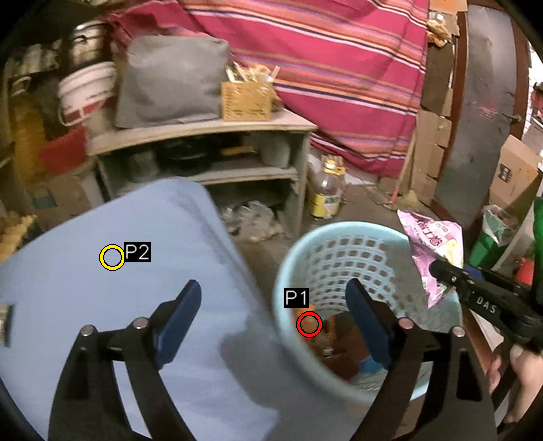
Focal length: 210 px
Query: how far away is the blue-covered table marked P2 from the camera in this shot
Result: Close to 237 mm.
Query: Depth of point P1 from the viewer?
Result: Its depth is about 223 mm.
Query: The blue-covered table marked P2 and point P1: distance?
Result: It's about 286 mm.
